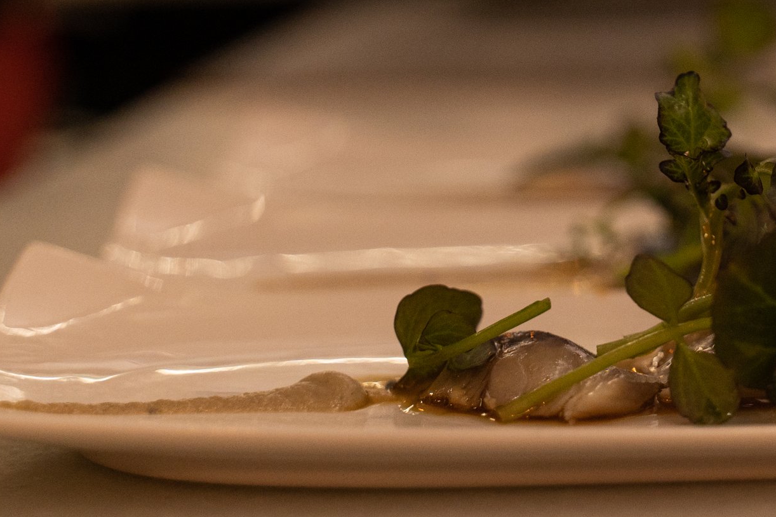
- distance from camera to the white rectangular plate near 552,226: 52.0 cm
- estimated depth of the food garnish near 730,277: 35.4 cm
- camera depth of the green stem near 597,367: 36.2 cm
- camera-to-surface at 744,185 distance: 37.0 cm
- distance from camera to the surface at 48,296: 40.4 cm
